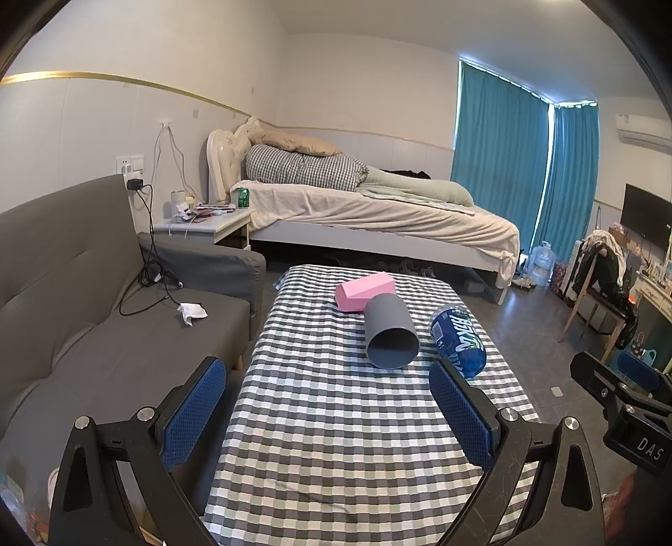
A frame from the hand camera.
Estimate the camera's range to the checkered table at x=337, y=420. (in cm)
Close to 25.3 centimeters.
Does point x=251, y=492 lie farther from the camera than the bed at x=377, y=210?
No
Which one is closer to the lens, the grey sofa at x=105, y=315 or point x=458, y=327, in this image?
It looks like point x=458, y=327 is nearer.
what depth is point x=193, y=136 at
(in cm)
Close to 117.6 centimeters.
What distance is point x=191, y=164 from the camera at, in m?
That's 1.243 meters.
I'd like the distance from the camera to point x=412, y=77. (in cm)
Looks like 215.2 centimeters.
